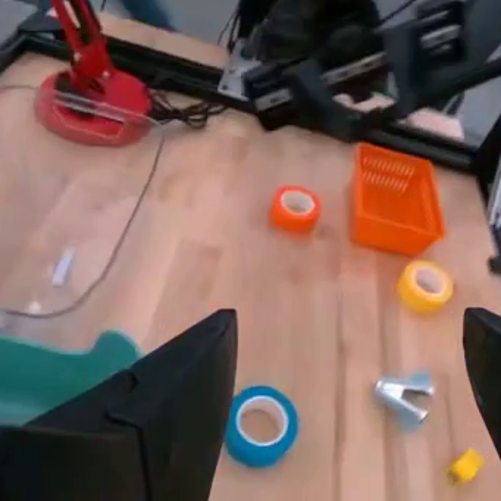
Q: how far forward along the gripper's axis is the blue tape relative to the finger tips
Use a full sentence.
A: Along where the gripper points, the separation between its tips and the blue tape is 7.9 inches.
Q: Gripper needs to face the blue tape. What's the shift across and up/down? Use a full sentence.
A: Centering the claw on the blue tape means moving it 1.9 inches to the left and 9.2 inches down.
